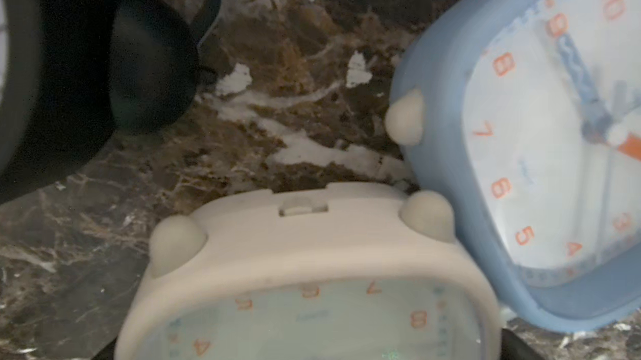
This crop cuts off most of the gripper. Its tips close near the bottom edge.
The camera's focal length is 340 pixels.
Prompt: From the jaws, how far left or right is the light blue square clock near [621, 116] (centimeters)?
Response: About 8.4 cm to the right, I think.

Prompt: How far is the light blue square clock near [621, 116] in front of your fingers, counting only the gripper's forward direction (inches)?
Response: 1.0 in or so.

